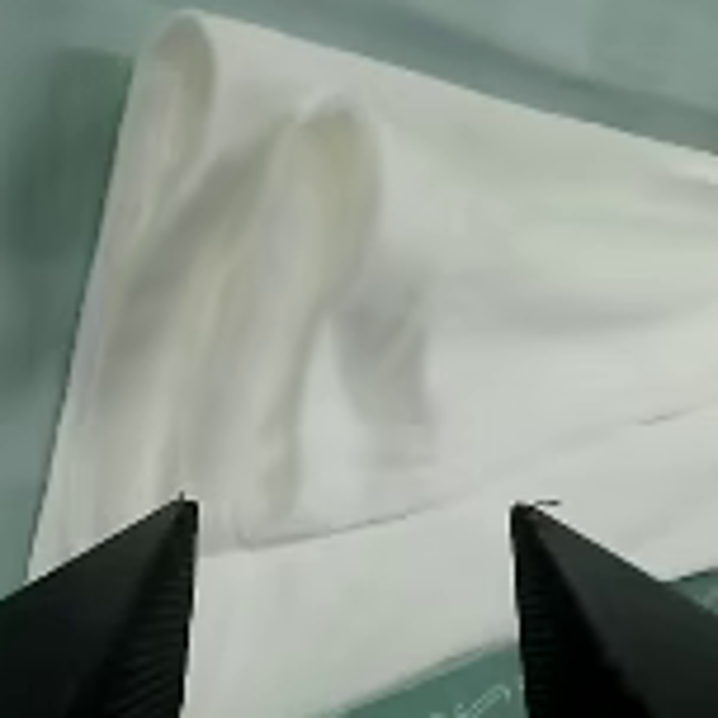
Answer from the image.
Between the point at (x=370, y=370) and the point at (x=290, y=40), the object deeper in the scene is the point at (x=370, y=370).
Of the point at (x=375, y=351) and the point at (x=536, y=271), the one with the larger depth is the point at (x=536, y=271).
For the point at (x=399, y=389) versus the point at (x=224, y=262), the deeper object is the point at (x=399, y=389).
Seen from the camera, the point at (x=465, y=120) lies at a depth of 10 inches.
